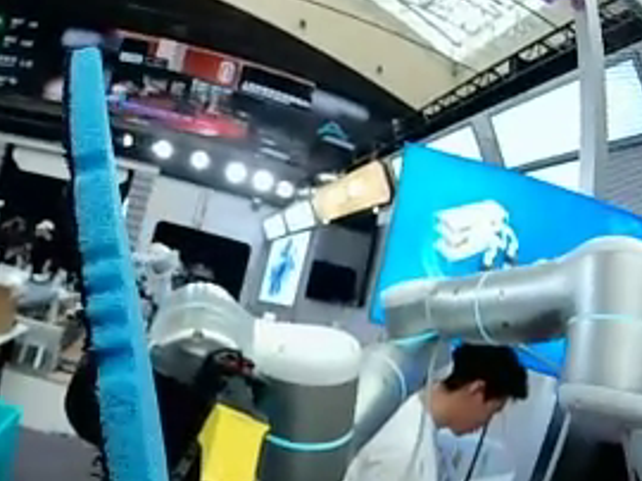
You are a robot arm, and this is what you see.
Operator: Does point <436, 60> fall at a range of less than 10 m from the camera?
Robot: Yes
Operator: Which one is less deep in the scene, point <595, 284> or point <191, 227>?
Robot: Point <595, 284> is closest.
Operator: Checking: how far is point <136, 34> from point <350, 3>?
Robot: The distance is about 2.82 m.
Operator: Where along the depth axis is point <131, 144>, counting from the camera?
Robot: Roughly 6.18 m.
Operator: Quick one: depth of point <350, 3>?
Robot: Point <350, 3> sits about 5.71 m away.
